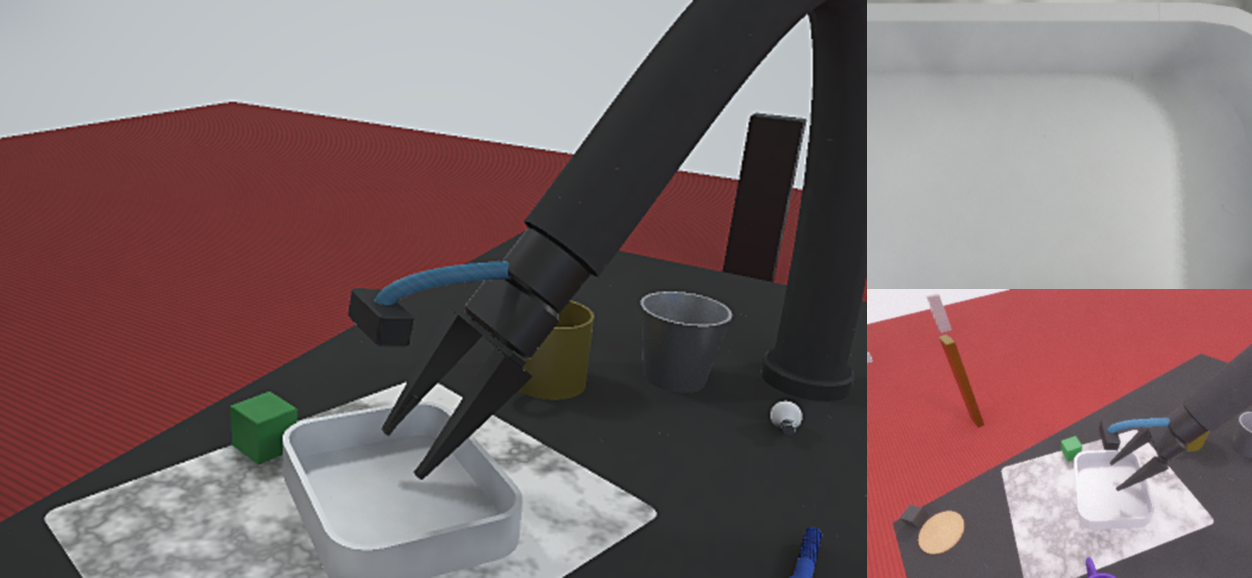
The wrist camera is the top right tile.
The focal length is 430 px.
Q1. Point (890, 111) is it farther from camera than point (1068, 4)?
A1. Yes.

Q2. Point (1101, 17) is it farther from camera than point (1036, 114)?
A2. No.

Q3. How much distance separates the camera from the tray at (1010, 218)? (in millimeters)
A3. The tray at (1010, 218) sits about 134 mm away.

